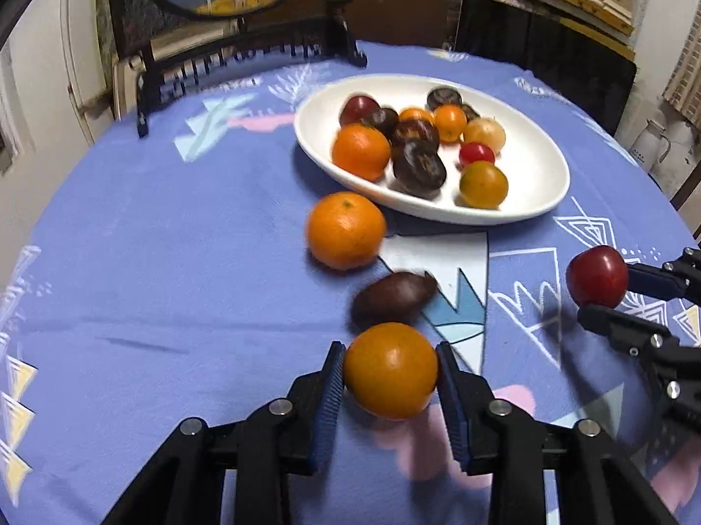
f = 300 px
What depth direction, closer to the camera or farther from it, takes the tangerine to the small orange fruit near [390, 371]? closer
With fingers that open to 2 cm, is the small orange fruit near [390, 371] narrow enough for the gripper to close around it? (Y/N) N
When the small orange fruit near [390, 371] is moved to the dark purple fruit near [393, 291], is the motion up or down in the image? up
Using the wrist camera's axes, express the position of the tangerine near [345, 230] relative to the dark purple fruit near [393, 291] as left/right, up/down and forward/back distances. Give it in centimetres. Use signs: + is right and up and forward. -2.5, +3.1, +2.2
